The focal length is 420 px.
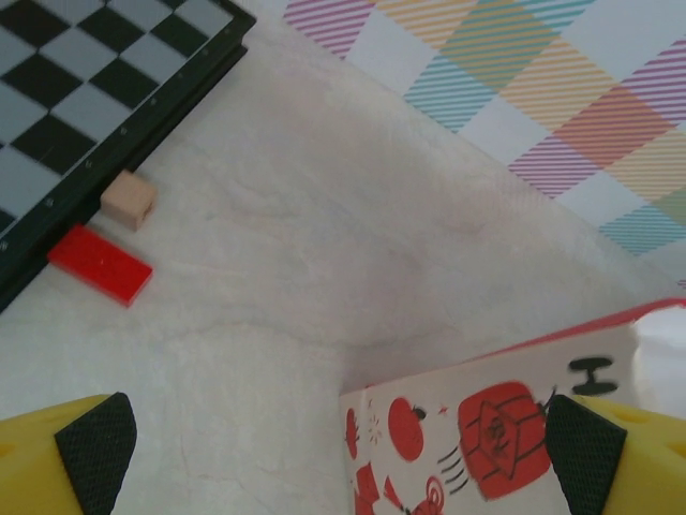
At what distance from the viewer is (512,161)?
0.571 meters

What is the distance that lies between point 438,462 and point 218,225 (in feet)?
0.851

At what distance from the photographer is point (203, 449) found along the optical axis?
0.305m

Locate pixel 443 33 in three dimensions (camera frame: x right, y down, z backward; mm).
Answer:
(118, -249, -463)

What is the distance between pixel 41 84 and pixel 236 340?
0.802ft

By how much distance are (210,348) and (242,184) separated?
0.517 feet

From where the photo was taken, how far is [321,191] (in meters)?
0.436

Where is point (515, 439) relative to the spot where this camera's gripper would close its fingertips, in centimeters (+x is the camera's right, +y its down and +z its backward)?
(7.6, 4.3, -8.8)

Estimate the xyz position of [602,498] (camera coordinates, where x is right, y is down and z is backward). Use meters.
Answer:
(0.049, 0.044, -0.076)

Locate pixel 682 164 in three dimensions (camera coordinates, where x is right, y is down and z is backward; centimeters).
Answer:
(41.4, -11.3, -50.0)

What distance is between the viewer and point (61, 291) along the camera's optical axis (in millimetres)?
305

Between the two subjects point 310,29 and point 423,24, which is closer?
point 423,24

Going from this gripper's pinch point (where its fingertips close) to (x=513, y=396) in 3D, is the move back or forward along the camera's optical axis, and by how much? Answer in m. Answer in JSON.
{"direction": "forward", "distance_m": 0.090}

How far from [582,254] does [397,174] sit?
0.304 m

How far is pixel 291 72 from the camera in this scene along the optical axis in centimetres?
48.1

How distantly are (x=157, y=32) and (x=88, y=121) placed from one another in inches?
4.59

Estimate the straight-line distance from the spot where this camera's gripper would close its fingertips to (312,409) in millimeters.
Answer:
273

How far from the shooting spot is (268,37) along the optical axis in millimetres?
487

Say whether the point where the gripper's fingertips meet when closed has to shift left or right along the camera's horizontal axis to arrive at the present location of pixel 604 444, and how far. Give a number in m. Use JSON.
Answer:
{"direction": "right", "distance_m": 0.048}

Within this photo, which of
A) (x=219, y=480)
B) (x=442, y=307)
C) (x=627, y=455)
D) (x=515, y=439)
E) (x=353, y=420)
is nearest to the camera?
(x=627, y=455)

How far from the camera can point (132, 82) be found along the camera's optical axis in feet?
1.132

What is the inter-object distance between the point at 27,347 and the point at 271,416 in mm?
179

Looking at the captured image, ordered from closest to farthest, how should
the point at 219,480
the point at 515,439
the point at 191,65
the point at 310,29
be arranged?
1. the point at 515,439
2. the point at 219,480
3. the point at 191,65
4. the point at 310,29

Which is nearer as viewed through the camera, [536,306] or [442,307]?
[442,307]

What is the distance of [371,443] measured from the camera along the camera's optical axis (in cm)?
29.6

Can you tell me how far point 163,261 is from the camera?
34.3cm

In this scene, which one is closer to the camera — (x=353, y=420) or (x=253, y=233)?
(x=353, y=420)
